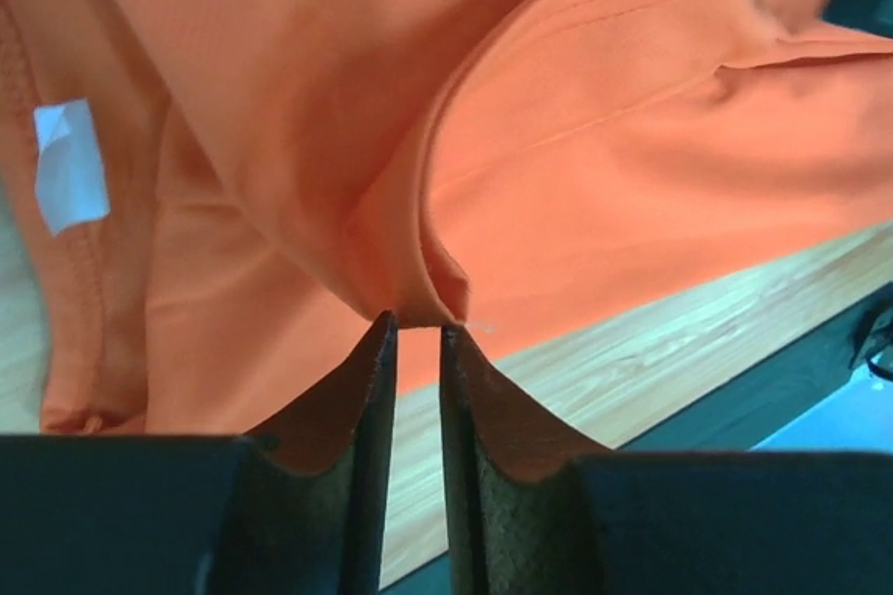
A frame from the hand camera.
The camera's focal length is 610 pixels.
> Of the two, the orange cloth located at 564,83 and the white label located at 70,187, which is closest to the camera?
white label
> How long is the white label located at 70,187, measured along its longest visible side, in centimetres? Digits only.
2.4
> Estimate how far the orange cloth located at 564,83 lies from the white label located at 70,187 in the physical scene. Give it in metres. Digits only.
0.125
